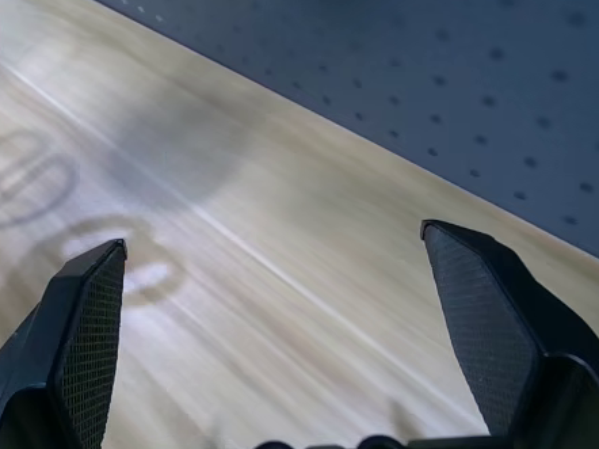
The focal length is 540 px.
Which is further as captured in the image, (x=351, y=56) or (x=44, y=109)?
(x=44, y=109)

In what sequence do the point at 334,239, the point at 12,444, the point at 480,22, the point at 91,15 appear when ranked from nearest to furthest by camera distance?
the point at 12,444 < the point at 480,22 < the point at 334,239 < the point at 91,15

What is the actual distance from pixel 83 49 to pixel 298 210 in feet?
0.76

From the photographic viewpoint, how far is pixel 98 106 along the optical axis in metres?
0.35

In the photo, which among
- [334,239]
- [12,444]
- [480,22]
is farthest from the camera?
[334,239]

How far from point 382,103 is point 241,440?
17.2cm

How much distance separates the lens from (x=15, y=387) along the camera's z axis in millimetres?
76

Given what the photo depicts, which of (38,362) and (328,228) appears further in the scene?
(328,228)

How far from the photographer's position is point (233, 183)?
0.30 meters

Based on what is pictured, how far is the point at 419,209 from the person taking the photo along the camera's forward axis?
0.28m

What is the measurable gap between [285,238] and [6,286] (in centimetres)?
15.5

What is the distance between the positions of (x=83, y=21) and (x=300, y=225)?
27.1 cm

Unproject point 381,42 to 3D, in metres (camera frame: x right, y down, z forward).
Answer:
(0.036, -0.082, 0.244)

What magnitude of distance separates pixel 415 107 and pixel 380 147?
4.5 centimetres

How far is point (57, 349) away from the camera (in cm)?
8.3

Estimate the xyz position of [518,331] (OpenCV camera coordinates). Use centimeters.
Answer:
(3.5, 1.7, 8.9)

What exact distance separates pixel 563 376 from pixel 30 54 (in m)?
0.42

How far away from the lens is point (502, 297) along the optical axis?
95 millimetres

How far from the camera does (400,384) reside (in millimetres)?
229

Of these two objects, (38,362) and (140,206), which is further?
(140,206)

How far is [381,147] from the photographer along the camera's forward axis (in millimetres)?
300

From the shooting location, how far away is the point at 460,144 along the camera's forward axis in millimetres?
256

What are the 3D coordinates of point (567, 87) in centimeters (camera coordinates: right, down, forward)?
(9.5, -4.9, 19.9)
